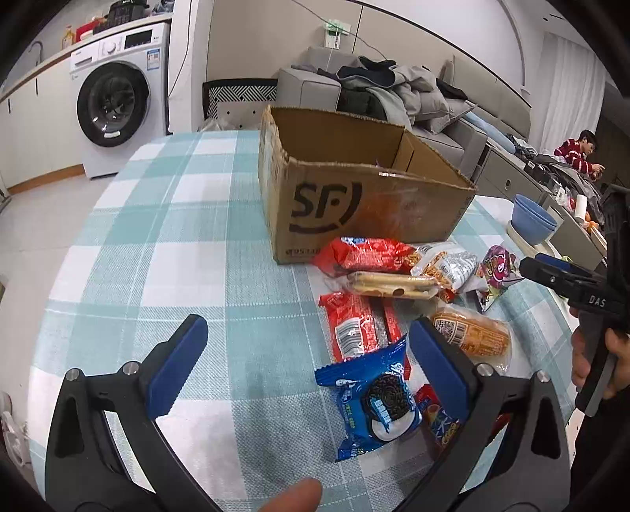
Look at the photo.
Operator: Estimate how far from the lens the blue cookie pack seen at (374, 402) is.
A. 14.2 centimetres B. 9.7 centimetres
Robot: A
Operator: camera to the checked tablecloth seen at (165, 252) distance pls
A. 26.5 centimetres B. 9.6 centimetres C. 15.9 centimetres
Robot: A
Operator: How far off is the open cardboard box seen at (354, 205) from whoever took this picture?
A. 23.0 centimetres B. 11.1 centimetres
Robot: A
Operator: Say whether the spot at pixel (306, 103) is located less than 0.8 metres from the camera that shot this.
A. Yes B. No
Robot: B
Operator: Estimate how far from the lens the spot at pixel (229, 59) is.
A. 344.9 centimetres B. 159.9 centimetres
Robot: B
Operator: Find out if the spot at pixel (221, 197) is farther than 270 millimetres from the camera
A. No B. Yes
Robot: B
